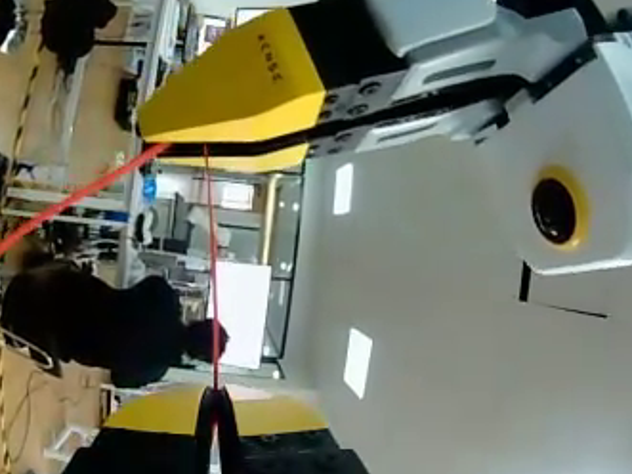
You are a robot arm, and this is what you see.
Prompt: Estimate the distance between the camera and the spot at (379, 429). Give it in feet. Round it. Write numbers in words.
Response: ten feet

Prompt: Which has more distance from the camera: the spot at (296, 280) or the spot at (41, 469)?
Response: the spot at (296, 280)

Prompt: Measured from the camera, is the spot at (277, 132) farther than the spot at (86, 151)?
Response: no

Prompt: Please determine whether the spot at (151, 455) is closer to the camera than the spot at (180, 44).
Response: yes

